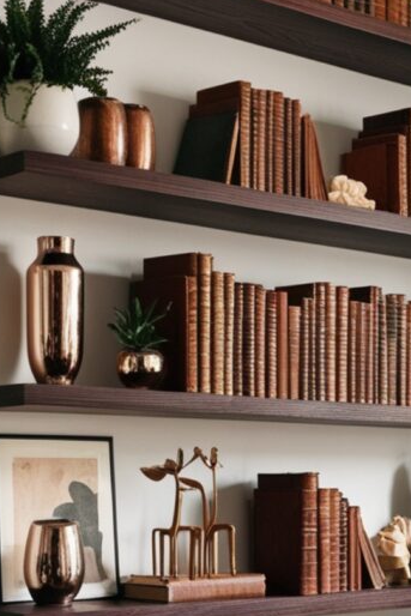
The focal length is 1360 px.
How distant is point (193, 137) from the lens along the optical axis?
3380 mm

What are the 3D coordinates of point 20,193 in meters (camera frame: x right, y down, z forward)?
(-0.41, -0.25, 3.08)

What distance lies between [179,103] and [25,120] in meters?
0.60

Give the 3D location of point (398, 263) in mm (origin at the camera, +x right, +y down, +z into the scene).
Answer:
(554, -129, 3919)

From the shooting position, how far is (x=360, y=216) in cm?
343

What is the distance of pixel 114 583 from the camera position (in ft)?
10.4

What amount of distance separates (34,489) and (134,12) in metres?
1.19

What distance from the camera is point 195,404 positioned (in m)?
3.07

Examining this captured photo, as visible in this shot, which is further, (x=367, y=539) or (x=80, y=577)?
(x=367, y=539)

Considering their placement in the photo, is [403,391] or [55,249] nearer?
[55,249]

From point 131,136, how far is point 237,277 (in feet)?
1.85

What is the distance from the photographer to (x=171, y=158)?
3.41 m

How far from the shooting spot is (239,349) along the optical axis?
3.23 metres

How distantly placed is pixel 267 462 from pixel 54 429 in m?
0.65

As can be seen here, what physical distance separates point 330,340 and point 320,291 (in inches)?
5.0

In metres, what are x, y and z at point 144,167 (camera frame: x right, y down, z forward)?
(-0.14, -0.31, 3.11)

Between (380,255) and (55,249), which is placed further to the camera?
(380,255)

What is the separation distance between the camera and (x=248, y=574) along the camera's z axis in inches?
129

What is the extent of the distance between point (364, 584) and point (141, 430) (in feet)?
2.41

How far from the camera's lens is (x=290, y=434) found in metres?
3.59

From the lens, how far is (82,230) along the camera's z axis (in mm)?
3235
